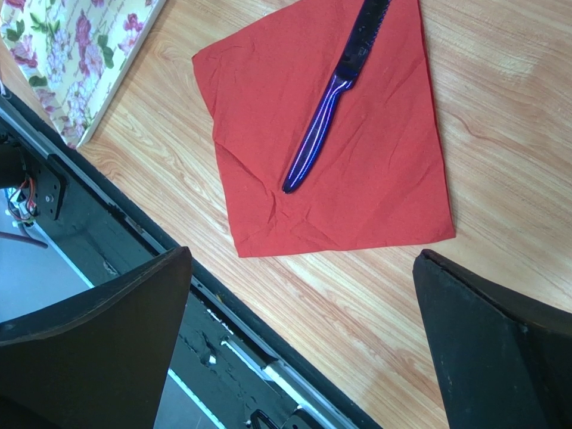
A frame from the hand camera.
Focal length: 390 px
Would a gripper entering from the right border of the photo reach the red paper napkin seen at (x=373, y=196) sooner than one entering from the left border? yes
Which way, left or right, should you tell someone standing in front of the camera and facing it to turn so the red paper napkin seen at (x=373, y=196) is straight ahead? left
